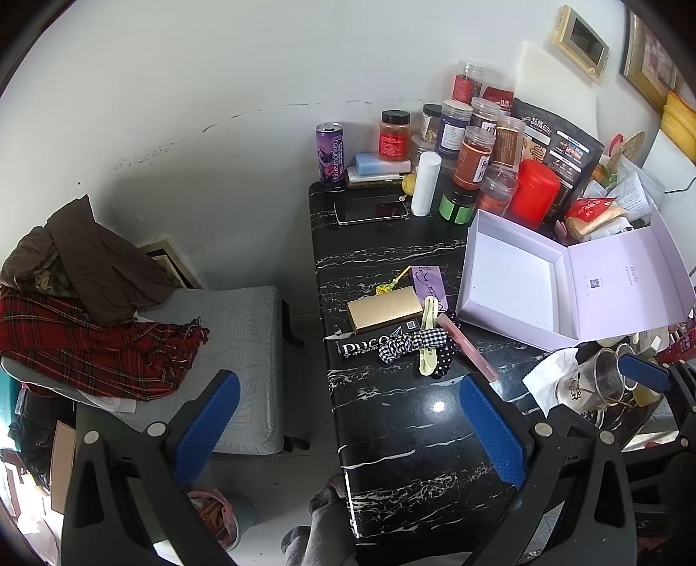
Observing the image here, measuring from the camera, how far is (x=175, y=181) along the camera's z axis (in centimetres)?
51.1

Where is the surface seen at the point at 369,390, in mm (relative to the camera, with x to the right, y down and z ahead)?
(30, 130, 343)

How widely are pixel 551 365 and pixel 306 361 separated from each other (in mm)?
948

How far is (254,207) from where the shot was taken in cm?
63.5

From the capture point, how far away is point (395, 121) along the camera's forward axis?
444 millimetres

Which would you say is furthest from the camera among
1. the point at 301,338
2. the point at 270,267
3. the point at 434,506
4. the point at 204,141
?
the point at 301,338

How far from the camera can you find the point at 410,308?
36.7 centimetres

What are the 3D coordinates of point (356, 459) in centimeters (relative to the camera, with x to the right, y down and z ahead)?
(1.3, 21.0, 29.3)

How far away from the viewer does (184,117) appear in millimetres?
390

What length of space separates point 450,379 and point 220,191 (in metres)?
0.634

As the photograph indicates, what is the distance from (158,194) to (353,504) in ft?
2.502

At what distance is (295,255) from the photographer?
0.810 m

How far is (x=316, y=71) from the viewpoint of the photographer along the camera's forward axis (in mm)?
378

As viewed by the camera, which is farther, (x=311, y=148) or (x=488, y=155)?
(x=311, y=148)

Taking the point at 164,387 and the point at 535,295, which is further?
the point at 164,387

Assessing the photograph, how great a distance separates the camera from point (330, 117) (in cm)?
46.9

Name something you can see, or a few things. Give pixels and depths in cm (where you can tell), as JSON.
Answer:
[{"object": "gold box", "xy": [385, 308], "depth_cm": 36.7}, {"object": "purple card", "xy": [429, 281], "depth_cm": 41.5}, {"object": "black carton", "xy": [374, 344], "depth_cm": 35.6}, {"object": "pink stick", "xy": [468, 346], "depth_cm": 34.4}, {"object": "checked hair tie", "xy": [409, 344]}]

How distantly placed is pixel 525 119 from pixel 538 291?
0.392 metres
